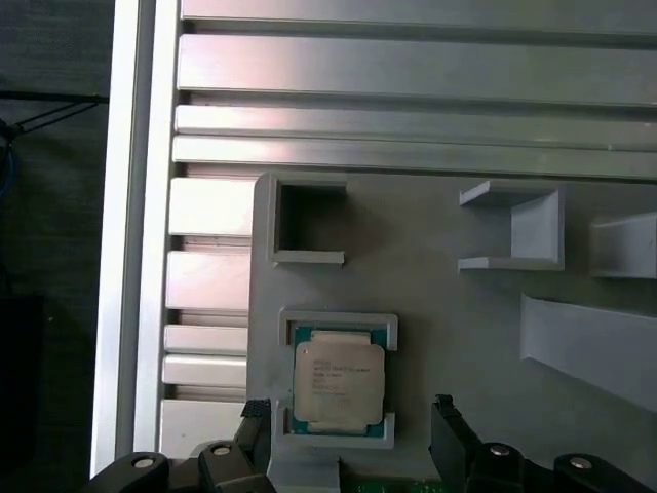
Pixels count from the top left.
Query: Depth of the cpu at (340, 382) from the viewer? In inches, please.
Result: Around 7.7 inches.
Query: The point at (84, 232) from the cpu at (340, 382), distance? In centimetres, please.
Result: 110.4 centimetres
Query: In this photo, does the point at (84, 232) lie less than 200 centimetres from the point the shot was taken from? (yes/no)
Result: Yes
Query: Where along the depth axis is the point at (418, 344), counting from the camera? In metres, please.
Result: About 0.210 metres.
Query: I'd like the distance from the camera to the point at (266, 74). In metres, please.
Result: It's roughly 0.222 metres from the lens.
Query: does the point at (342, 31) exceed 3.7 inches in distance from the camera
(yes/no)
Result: Yes
